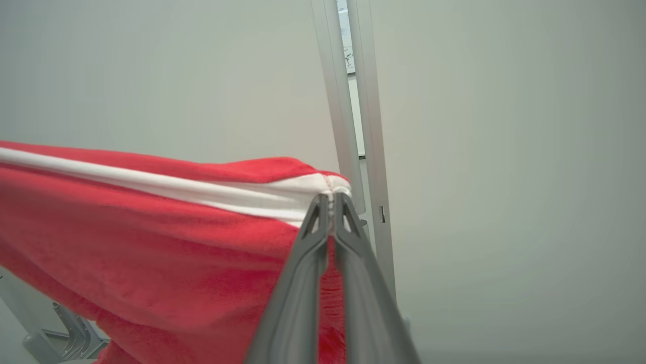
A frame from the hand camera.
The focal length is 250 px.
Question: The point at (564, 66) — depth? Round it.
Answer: 34 centimeters

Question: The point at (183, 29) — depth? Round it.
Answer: 42 centimeters

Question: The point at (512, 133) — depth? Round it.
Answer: 39 centimeters

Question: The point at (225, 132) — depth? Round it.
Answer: 47 centimeters

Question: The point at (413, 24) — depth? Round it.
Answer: 36 centimeters

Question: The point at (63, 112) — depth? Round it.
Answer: 51 centimeters

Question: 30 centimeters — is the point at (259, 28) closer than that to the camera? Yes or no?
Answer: no

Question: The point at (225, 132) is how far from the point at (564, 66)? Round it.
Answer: 56 centimeters

